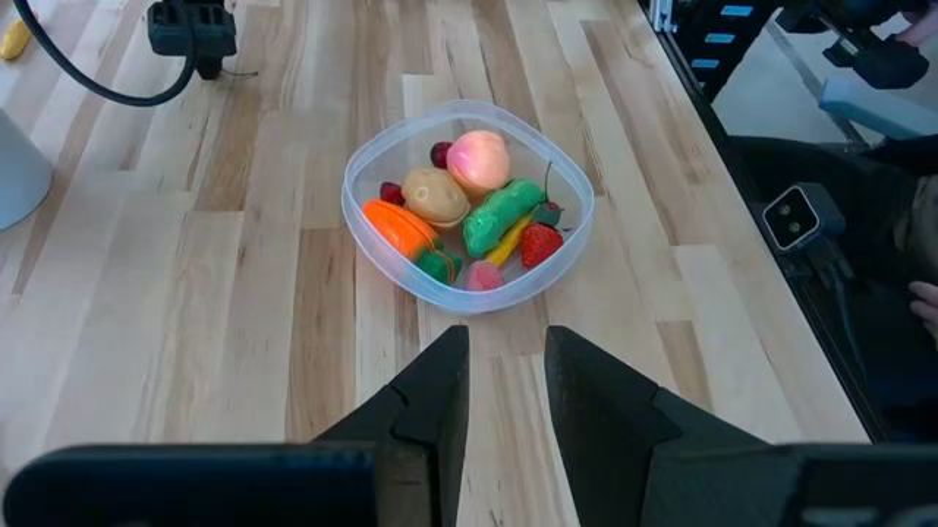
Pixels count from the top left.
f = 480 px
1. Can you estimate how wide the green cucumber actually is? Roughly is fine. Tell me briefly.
Looks like 3 centimeters.
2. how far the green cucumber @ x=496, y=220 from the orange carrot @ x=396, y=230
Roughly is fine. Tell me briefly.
Roughly 7 centimeters.
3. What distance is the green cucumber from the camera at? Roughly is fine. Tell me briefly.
About 35 centimeters from the camera.
